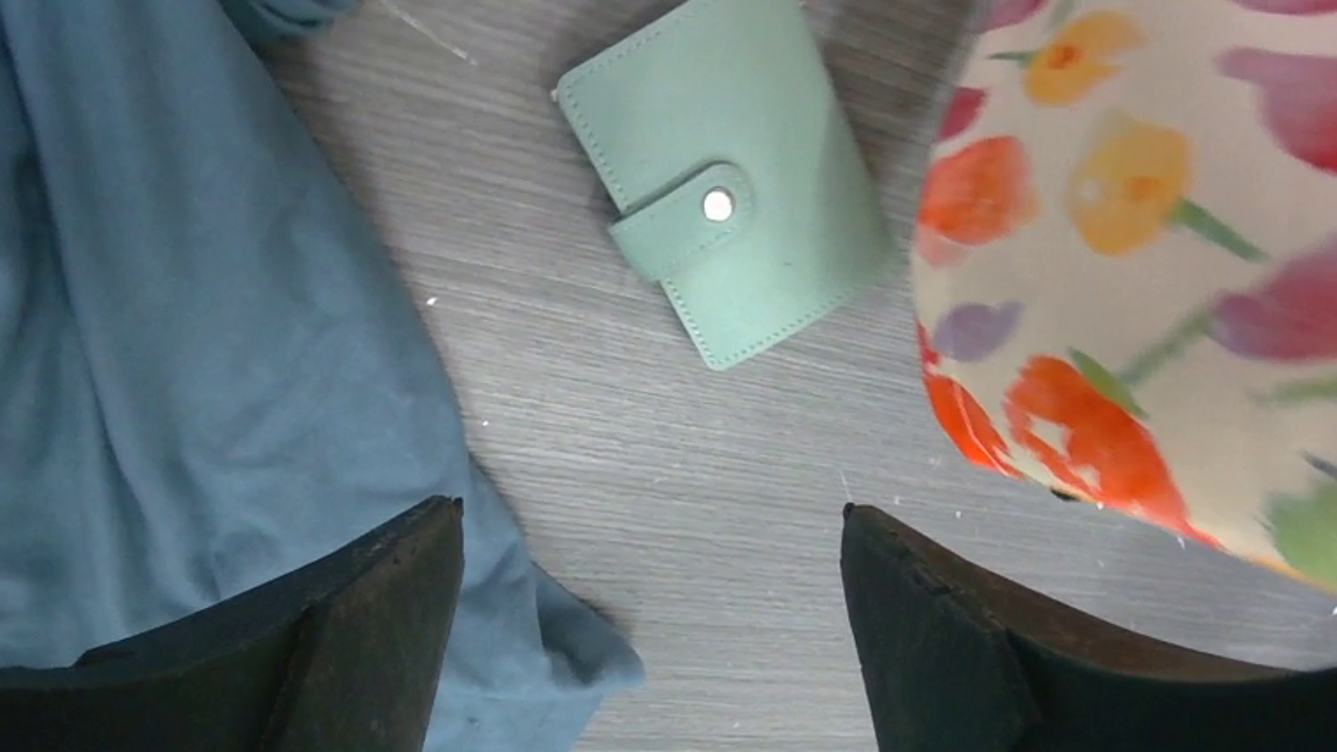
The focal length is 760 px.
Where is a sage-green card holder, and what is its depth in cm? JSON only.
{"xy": [701, 106], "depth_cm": 22.1}
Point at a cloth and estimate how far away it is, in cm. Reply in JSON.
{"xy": [188, 410], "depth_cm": 21.2}
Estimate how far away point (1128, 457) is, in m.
0.146
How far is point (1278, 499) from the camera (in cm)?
12.0
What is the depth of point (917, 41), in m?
0.244
